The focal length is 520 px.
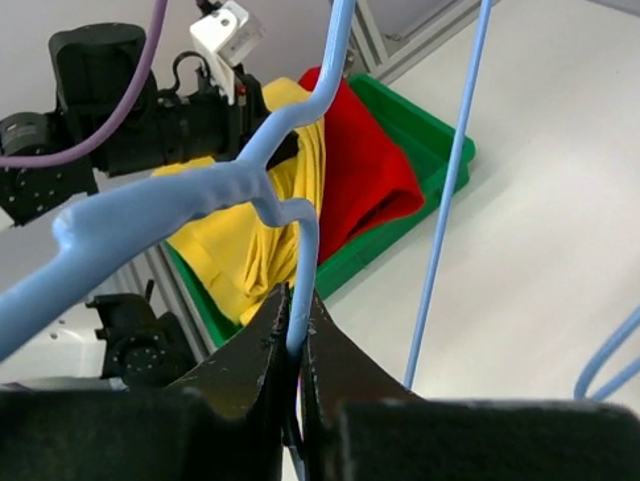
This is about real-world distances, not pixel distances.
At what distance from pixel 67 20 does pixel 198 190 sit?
653 millimetres

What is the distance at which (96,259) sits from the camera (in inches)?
2.41

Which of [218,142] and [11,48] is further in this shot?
[11,48]

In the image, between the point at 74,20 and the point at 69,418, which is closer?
the point at 69,418

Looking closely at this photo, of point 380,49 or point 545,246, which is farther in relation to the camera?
point 380,49

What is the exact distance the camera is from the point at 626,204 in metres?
0.54

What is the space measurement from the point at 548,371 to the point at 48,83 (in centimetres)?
66.2

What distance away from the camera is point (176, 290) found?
0.73 meters

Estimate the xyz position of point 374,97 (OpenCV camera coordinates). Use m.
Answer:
(0.076, -0.203, 0.727)

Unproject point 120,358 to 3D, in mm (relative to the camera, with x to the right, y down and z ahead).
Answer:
(-203, 120, 523)

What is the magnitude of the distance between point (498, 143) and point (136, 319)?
18.89 inches

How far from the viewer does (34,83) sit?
0.63 meters

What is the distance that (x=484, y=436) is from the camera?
33 mm

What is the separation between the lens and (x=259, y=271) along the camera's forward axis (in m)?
0.55

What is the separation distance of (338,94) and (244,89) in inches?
9.59

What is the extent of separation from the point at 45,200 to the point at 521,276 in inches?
17.96

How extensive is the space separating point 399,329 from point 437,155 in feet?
0.78

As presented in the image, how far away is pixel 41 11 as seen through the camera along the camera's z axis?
588 millimetres

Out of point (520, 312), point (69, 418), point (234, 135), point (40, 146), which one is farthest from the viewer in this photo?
point (520, 312)

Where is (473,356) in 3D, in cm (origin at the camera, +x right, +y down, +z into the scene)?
(15.2, 11.4, 52.1)

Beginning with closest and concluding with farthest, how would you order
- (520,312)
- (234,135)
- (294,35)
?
(234,135) → (520,312) → (294,35)

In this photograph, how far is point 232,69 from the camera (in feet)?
1.39

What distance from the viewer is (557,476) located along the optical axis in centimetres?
3.2
